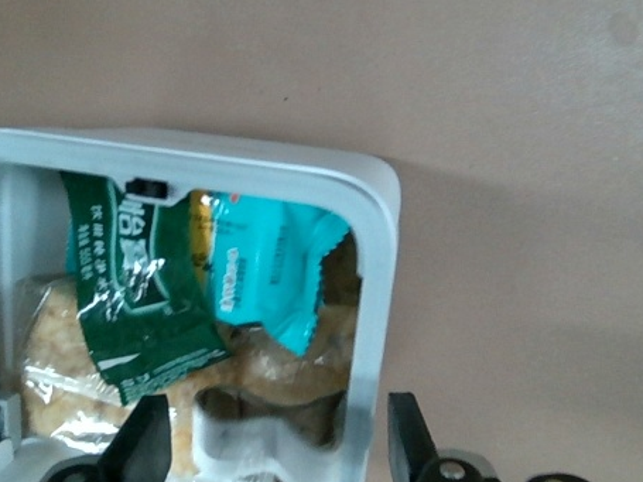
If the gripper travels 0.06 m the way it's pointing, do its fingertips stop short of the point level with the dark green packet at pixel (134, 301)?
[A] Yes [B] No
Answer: B
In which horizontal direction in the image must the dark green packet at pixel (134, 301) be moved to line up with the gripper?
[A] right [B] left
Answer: A
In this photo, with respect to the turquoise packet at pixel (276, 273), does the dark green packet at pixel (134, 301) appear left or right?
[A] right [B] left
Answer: B
